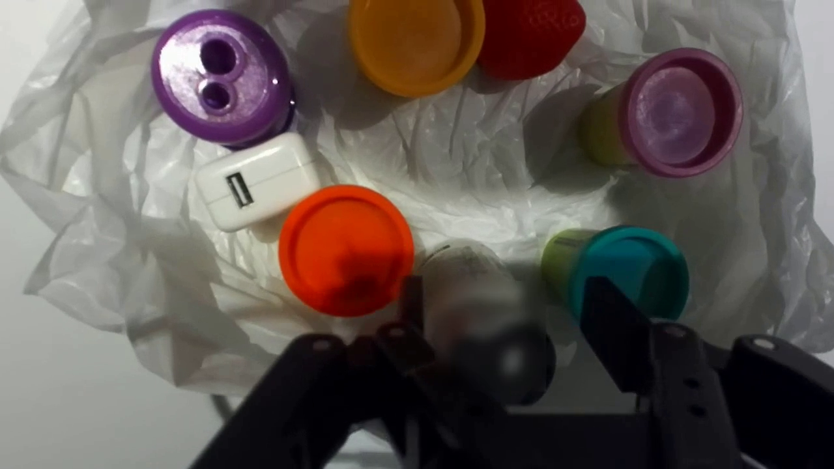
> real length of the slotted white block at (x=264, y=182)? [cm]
about 4.4 cm
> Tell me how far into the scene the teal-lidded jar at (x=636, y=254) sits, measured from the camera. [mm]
about 200 mm
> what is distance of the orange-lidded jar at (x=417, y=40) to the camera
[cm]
about 17.7 cm
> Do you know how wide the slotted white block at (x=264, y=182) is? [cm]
about 2.6 cm
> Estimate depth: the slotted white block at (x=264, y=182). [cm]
about 18.2 cm
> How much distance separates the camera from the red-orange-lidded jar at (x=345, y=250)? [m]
about 0.185 m
